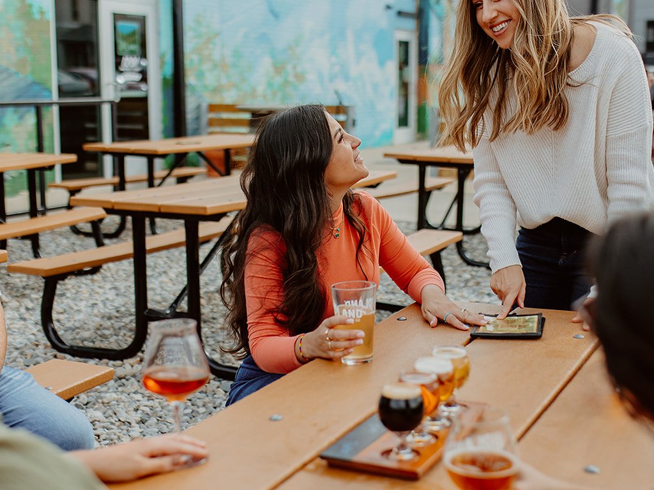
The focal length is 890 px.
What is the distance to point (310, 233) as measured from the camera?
2.29m

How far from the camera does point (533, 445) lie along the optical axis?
1507 mm

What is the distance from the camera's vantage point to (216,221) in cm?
626

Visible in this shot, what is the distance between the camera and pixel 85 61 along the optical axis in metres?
9.52

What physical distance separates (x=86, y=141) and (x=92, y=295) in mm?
4225

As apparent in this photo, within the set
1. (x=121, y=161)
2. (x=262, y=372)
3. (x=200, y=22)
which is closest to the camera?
(x=262, y=372)

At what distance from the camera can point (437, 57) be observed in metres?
15.4

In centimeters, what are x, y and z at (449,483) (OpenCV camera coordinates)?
(19, 36, 136)

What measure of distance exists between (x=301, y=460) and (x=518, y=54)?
4.54 feet

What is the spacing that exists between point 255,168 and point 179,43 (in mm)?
8526

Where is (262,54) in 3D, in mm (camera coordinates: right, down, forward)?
(-874, -2577, 12038)

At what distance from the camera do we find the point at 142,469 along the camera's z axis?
1.36 m

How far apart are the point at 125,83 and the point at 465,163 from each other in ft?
16.1

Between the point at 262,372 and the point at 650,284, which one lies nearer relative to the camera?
the point at 650,284

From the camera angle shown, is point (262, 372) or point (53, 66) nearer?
point (262, 372)

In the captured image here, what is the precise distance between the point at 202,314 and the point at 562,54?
10.8 feet

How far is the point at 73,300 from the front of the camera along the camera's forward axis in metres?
5.57

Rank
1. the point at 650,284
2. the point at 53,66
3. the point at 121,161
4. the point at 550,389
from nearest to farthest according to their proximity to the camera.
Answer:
the point at 650,284
the point at 550,389
the point at 121,161
the point at 53,66

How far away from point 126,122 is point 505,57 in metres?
8.15

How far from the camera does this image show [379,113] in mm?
15349

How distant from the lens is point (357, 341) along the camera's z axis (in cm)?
195

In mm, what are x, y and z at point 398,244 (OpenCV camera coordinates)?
(212, -1, 2617)

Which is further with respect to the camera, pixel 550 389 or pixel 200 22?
pixel 200 22
